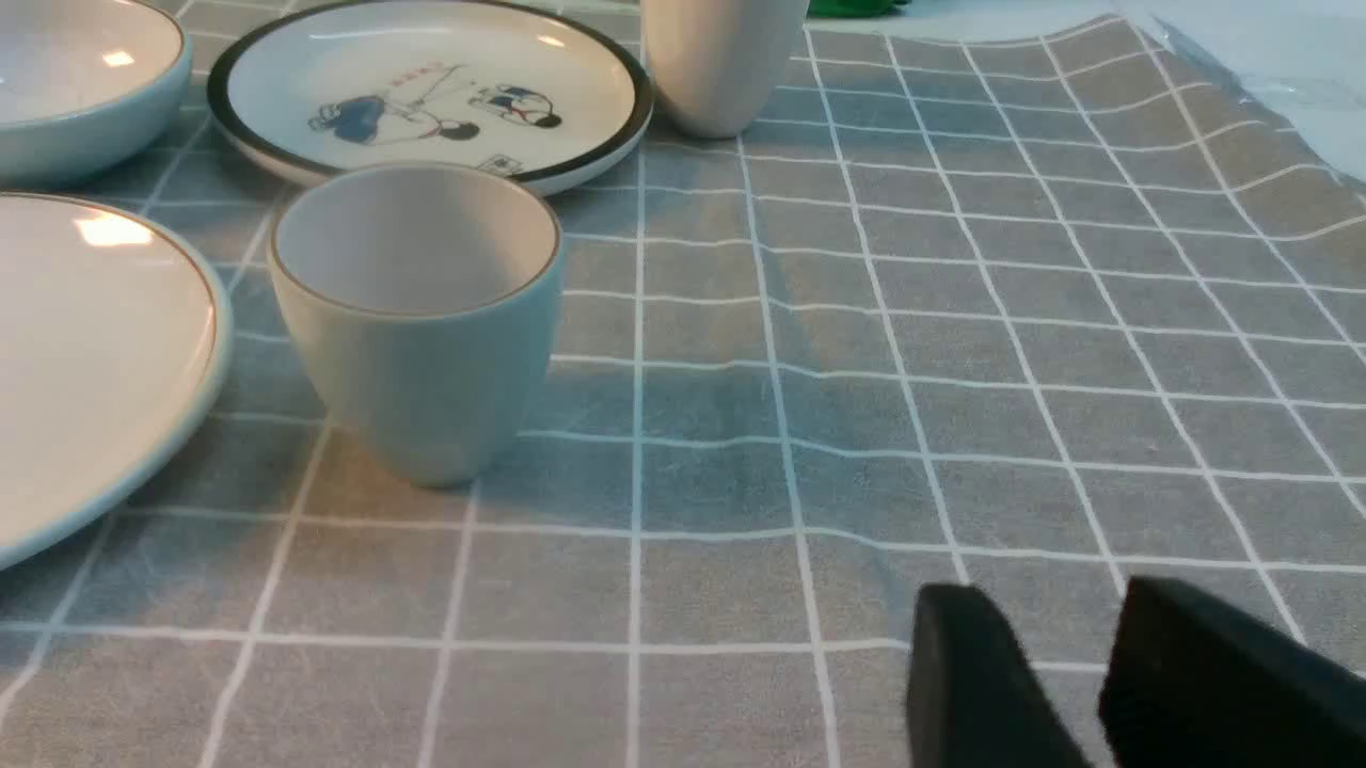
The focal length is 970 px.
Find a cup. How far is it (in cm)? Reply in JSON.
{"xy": [416, 321], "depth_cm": 23.1}
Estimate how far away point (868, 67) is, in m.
0.557
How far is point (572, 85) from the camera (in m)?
0.481
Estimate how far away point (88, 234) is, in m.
0.333
